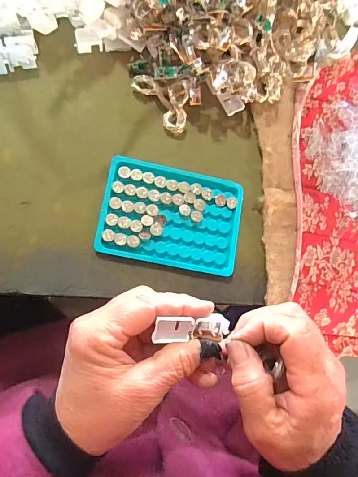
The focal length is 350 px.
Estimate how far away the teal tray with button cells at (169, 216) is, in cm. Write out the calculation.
Edges: (102, 202), (239, 228)
Physical size: about 13.3 cm
Size in the image = sqrt((239 - 102)^2 + (228 - 202)^2) = 139 px
Depth = focal length * physical size / size in the image = 350 * 13.3 / 139 = 33.5 cm
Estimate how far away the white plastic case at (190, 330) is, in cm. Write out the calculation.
Edges: (153, 330), (229, 326)
Physical size: about 5.3 cm
Size in the image = sqrt((229 - 153)^2 + (330 - 326)^2) = 76 px
Depth = focal length * physical size / size in the image = 350 * 5.3 / 76 = 24.4 cm
